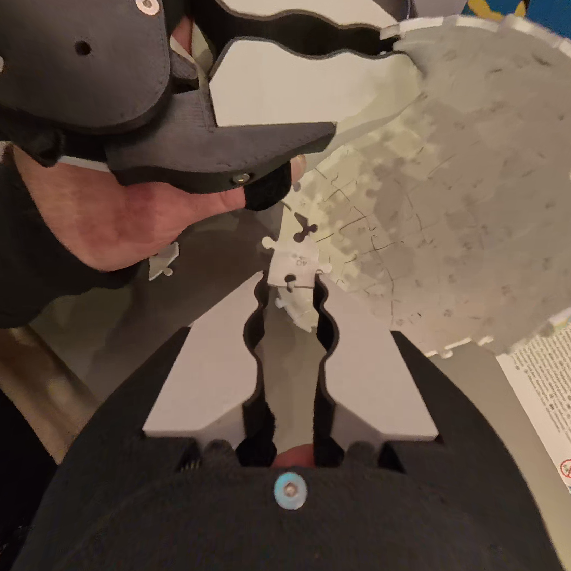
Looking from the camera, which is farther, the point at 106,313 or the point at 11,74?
the point at 106,313

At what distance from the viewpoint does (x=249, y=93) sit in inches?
3.58

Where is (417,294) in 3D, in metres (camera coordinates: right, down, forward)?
(0.070, 0.006, 0.144)

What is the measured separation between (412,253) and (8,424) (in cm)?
29.1

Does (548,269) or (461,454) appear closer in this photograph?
(461,454)

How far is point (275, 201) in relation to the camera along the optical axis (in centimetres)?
12.4

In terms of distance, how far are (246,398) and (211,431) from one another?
0.011 m

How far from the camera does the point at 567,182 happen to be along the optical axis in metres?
0.095

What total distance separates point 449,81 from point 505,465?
12.6cm

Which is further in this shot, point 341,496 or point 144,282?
point 144,282

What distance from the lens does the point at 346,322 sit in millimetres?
97

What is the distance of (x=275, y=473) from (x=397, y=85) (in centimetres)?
13.1

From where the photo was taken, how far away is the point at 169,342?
0.088 metres

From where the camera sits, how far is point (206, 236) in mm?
202

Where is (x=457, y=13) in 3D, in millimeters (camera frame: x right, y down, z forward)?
(125, -195, 210)

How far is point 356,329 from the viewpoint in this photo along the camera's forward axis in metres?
0.093

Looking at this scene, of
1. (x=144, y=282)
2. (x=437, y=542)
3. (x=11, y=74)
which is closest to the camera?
(x=437, y=542)

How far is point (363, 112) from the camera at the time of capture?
0.101m

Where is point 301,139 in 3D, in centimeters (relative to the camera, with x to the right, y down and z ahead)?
(0.5, -4.8, 9.4)

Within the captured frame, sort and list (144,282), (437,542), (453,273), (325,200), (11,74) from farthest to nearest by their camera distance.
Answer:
(144,282) > (325,200) > (453,273) > (11,74) > (437,542)

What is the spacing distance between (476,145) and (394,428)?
117 mm

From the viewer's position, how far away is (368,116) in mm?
104
